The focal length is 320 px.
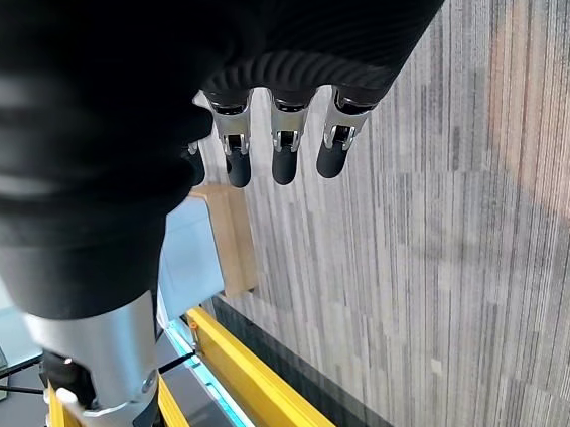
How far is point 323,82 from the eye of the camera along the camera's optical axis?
0.269 ft

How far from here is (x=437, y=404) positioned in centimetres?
68.8

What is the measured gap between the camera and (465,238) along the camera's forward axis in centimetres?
55.5

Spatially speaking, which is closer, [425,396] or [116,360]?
[116,360]

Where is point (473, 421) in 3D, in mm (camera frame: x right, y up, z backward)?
(373, -412, -633)

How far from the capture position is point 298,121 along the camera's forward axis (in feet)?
0.475

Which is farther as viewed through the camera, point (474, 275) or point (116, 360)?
point (474, 275)

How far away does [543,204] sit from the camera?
45.9 cm

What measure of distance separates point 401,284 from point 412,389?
0.860ft

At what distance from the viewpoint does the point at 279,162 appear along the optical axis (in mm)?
185

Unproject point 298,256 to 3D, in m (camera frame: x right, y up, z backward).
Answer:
(0.040, -0.126, -0.931)

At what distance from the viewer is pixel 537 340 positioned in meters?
0.513

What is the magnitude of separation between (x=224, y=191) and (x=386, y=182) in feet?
1.792

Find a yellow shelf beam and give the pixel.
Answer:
(267, 395)

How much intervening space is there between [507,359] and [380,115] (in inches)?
18.85

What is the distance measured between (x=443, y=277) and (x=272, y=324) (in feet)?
2.390

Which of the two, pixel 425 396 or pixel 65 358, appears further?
pixel 425 396

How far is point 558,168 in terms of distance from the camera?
1.421 ft

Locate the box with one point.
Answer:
(187,254)
